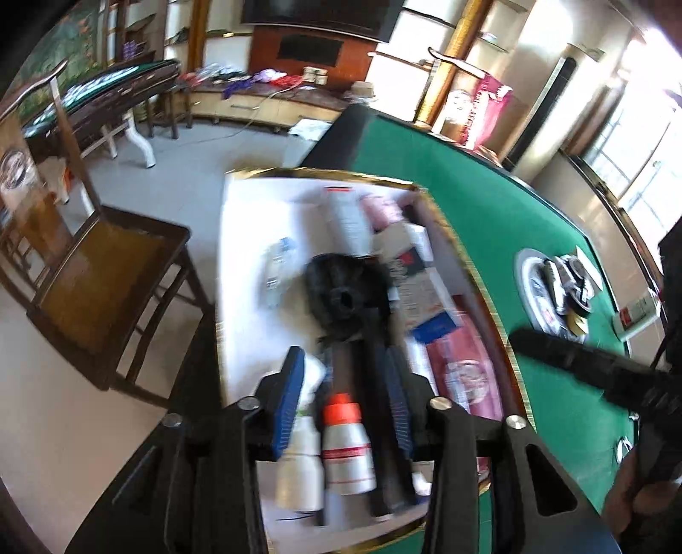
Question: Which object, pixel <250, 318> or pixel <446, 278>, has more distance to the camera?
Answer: That's pixel <446, 278>.

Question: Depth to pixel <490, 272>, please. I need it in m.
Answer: Somewhere near 0.315 m.

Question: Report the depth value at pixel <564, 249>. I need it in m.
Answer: About 0.450 m.

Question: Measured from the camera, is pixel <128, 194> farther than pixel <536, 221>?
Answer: Yes

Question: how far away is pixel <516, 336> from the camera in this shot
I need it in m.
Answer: It's 0.122 m away.

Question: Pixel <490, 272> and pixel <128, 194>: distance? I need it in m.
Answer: Estimated: 1.751 m.

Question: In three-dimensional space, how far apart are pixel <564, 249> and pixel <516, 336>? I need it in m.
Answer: Somewhere around 0.555 m.

